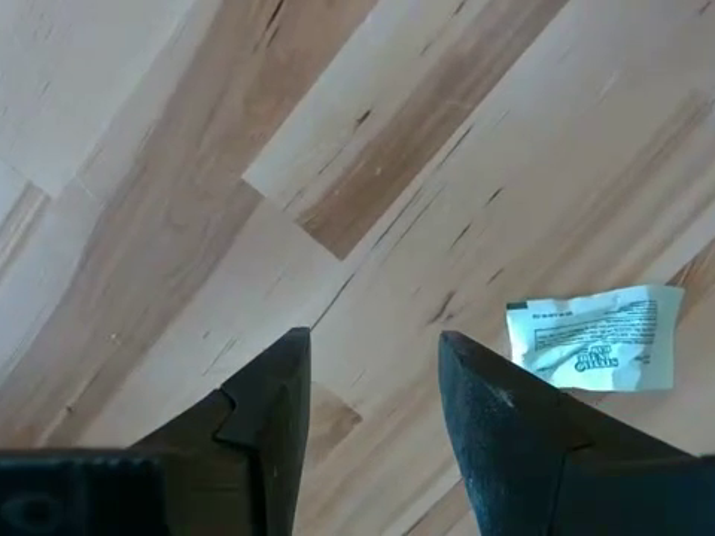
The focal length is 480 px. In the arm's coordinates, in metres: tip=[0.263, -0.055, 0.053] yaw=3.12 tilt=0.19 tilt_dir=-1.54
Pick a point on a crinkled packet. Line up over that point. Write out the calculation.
Crinkled packet: at (593, 341)
Where the gripper would land: (369, 302)
Error right in the picture: about 0.076 m
Error up in the picture: about -0.012 m
Picture right, in the arm's axes = (cos(yaw), sin(yaw)) = (cos(3.12), sin(3.12)) = (-1.000, 0.022)
Picture up, in the arm's axes = (-sin(yaw), cos(yaw)) = (-0.022, -1.000)
Move = error right * picture right + error up * picture up = 0.076 * (-1.000, 0.022) + (-0.012) * (-0.022, -1.000) = (-0.076, 0.014) m
Goal = tip + move = (0.263, -0.055) + (-0.076, 0.014) = (0.187, -0.041) m
Distance to move = sqrt((-0.076)^2 + 0.014^2) = 0.077 m
Lined up before the move (within 0.02 m)? 0.077 >= 0.02, so no
